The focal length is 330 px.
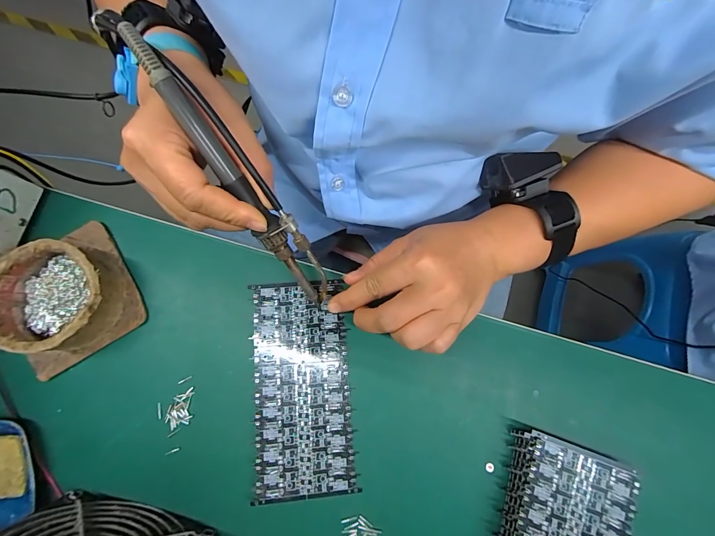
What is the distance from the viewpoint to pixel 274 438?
9.92 inches

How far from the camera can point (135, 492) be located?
249 mm

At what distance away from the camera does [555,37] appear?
0.486ft

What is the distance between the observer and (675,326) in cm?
56.9

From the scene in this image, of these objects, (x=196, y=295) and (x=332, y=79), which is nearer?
(x=332, y=79)

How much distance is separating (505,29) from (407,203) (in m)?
0.151

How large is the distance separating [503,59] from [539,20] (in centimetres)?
1.9

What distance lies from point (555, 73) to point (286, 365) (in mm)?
255

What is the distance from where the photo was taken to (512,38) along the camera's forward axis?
153mm

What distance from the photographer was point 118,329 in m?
0.270

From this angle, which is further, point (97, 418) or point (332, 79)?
point (97, 418)

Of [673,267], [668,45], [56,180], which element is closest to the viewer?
[668,45]

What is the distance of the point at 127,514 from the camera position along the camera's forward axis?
0.762ft

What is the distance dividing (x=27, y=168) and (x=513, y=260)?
0.517 metres

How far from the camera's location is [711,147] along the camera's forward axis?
24.2cm

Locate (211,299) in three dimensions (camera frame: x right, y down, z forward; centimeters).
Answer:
(-12.4, 2.7, 27.7)

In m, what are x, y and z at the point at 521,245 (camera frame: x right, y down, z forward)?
(0.134, -0.018, 0.267)

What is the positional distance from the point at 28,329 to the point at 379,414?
0.290 meters

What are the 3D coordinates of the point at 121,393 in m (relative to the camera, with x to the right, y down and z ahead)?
(-0.191, 0.101, 0.264)

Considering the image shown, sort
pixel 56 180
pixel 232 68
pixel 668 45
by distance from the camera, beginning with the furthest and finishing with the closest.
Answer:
pixel 56 180 → pixel 232 68 → pixel 668 45

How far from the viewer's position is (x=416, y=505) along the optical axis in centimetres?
24.9

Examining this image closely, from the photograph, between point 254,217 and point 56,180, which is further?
point 56,180

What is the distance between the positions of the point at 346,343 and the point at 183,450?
5.95 inches
